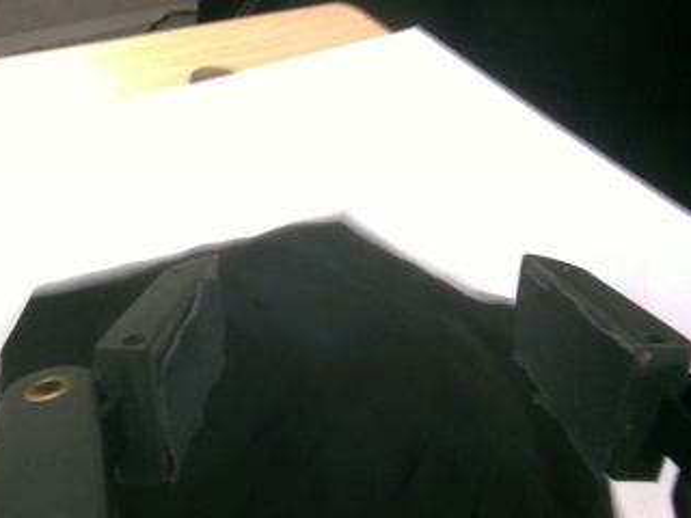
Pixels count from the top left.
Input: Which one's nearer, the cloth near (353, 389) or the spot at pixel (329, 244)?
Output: The cloth near (353, 389).
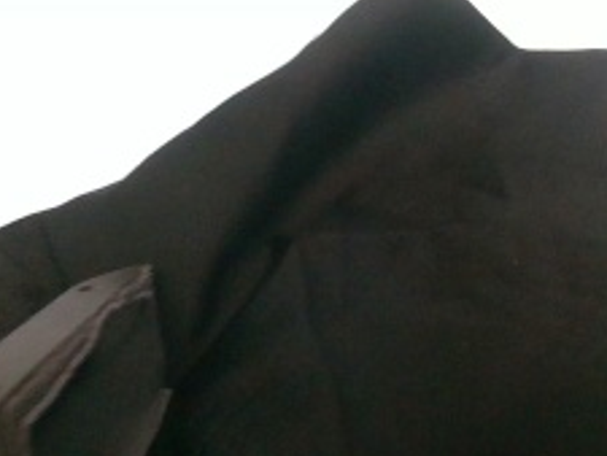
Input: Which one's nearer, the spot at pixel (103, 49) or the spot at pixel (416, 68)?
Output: The spot at pixel (416, 68).
